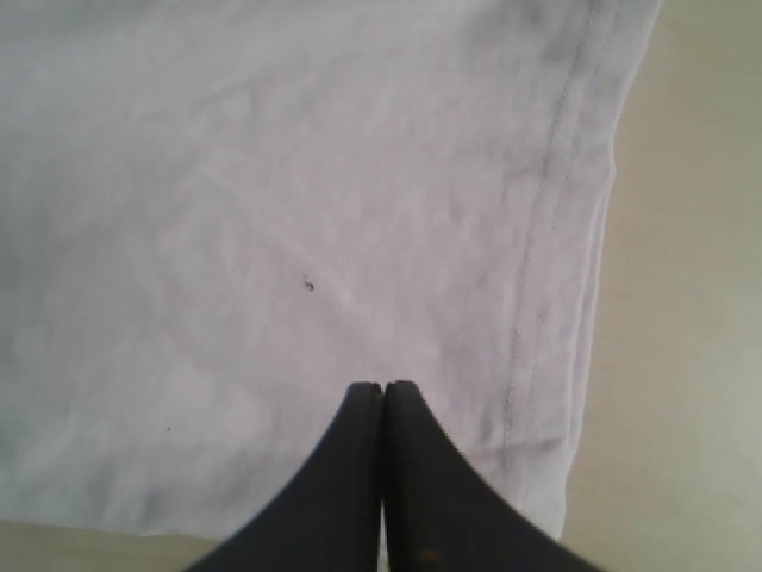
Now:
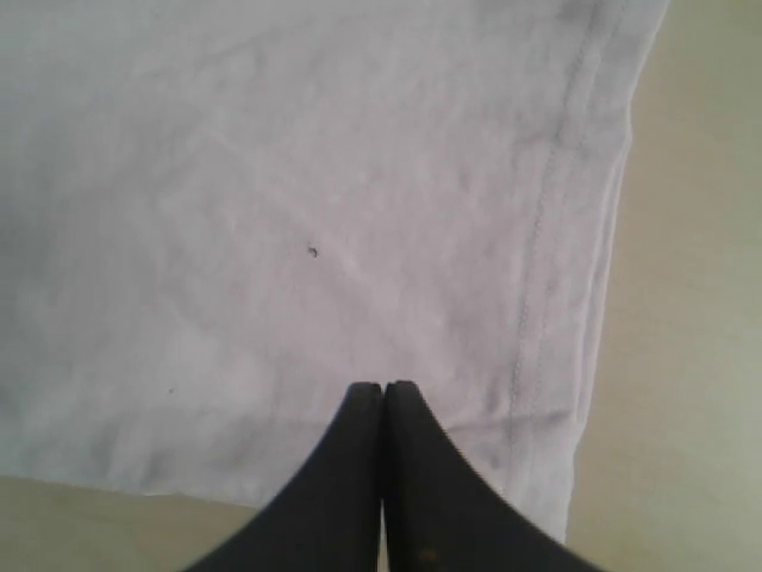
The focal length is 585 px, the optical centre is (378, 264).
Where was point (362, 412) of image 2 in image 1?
on the gripper
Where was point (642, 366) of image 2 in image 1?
[630, 392]
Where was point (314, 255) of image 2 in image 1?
[311, 289]
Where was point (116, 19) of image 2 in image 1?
[112, 60]
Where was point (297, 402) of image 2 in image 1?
[294, 436]
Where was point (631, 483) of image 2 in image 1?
[622, 507]
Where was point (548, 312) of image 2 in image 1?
[539, 341]
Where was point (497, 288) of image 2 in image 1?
[489, 319]
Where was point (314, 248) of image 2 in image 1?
[311, 282]
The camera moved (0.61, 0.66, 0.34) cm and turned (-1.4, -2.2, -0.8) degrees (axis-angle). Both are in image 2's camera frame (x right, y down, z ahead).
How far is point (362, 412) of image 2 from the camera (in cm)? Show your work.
Same point in image 1: it moves with the camera, so can't triangulate
Depth ≈ 10.0 cm
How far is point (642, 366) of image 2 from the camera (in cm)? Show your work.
Same point in image 1: (630, 392)
Lens distortion: small
Corrected for the turn = (630, 392) rotated by (1.4, 2.2, 0.8) degrees = (654, 383)
Shift in y = 383 - 366 = 17 px
Pixels from centre = 383 - 264 = 119 px
Depth = (focal length × move down - pixels from centre × move ahead) / shift = (585 × 0.66 - 119 × 0.34) / 17 = (386.1 - 40.46) / 17 = 345.64 / 17 = 20.3 cm
